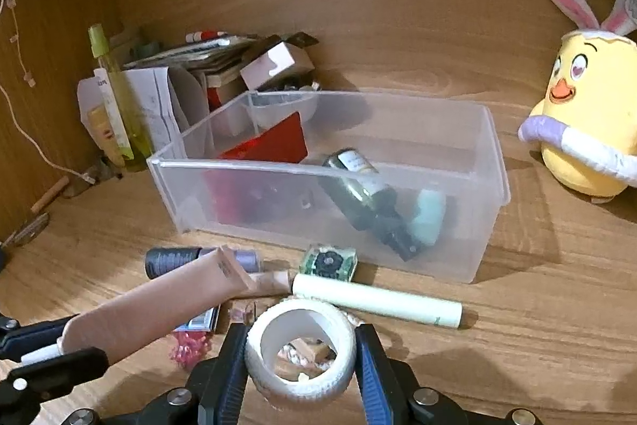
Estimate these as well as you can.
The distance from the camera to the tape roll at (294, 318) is 4.6in.
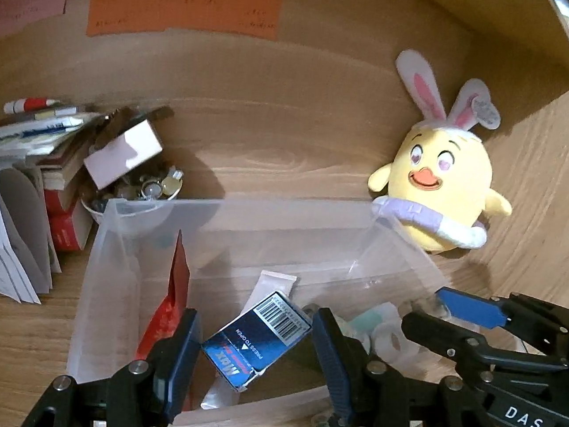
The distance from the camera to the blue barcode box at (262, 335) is 4.7in.
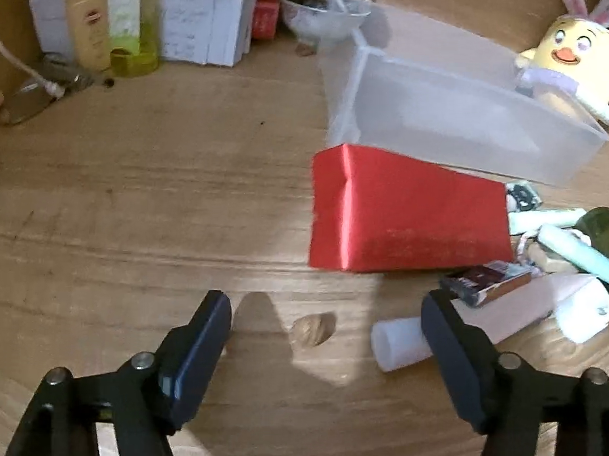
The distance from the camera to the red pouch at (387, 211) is 5.6in.
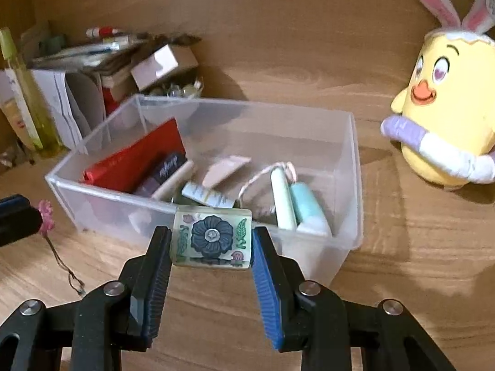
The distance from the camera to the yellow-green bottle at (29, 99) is 13.7in.
